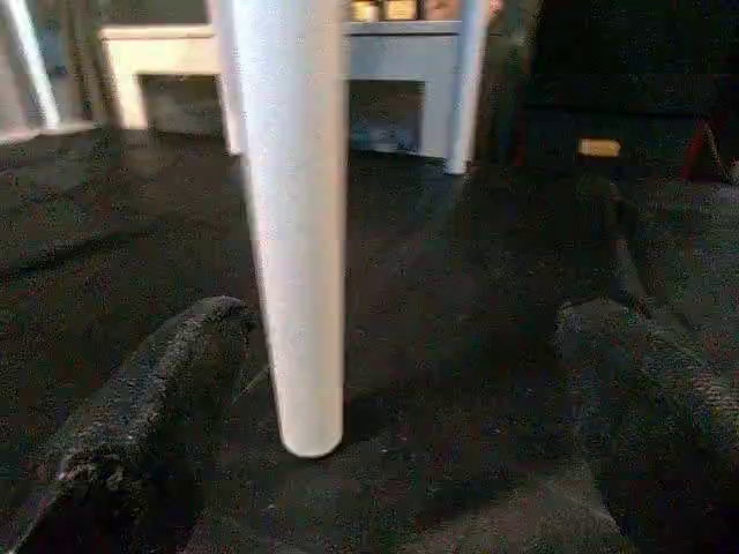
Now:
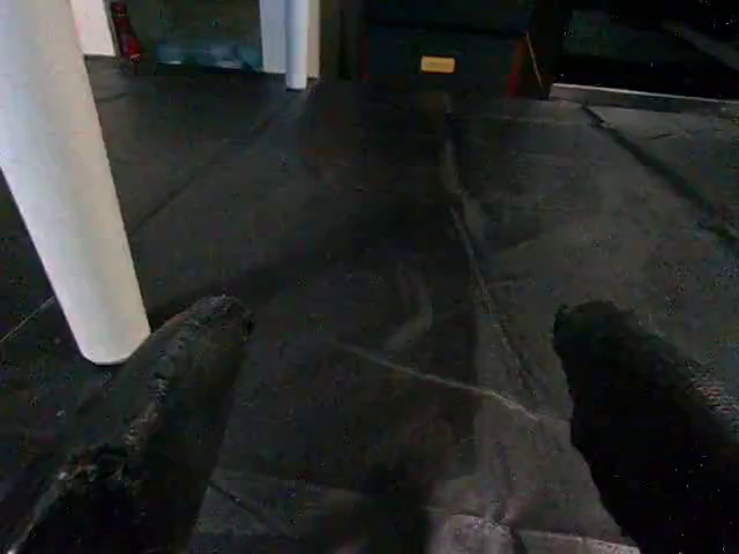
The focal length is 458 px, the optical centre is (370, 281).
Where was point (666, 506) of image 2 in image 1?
on the gripper
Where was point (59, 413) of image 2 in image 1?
[269, 507]
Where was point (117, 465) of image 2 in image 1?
on the gripper
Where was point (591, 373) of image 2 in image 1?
on the gripper
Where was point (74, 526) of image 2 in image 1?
on the gripper
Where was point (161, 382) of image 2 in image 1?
on the gripper
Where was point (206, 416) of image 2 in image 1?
on the gripper
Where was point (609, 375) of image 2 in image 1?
on the gripper
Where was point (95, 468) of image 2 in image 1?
on the gripper
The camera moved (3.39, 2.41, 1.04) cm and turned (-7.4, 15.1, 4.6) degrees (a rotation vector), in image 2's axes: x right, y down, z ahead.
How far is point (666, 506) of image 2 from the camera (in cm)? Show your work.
Match in image 1: it moves with the camera, so can't triangulate
Depth ≈ 6.5 cm
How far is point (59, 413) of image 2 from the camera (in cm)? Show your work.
Match in image 1: (269, 507)
Lens distortion: small
Corrected for the turn = (269, 507) rotated by (7.4, -15.1, -4.6) degrees = (159, 466)
Disparity in x = 159 - 59 = 100 px
Pixels from centre = 159 - 370 = -211 px
Depth = (focal length · move right - pixels from centre · move ahead) / disparity = (458 · 3.39 - (-211) · 1.04) / 100 = (1552.62 - (-219.44)) / 100 = 1772.06 / 100 = 17.7 cm
